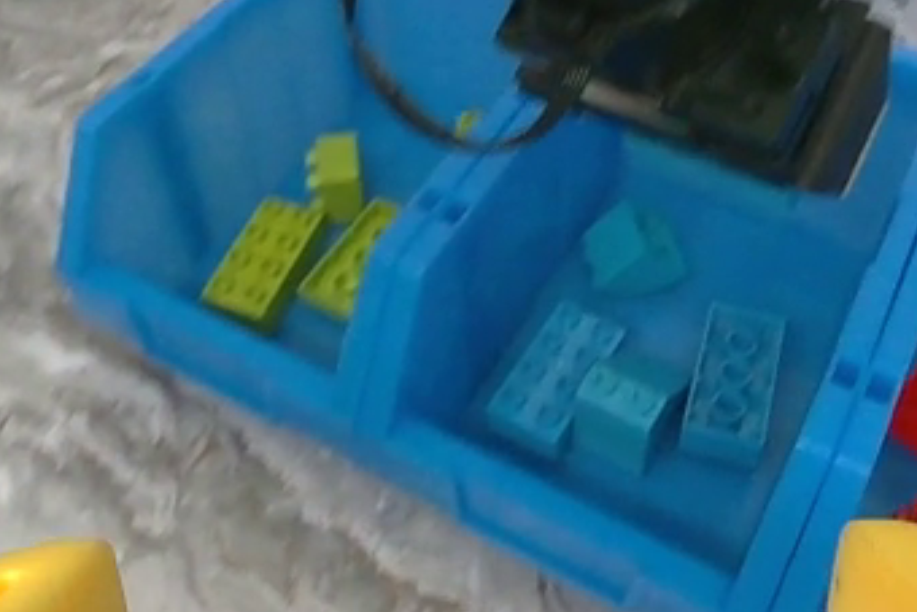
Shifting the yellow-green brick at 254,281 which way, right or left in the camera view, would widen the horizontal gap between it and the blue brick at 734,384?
left
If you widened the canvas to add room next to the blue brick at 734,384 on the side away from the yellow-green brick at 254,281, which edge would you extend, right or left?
right
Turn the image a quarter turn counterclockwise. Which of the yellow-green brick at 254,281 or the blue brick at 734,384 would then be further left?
the yellow-green brick
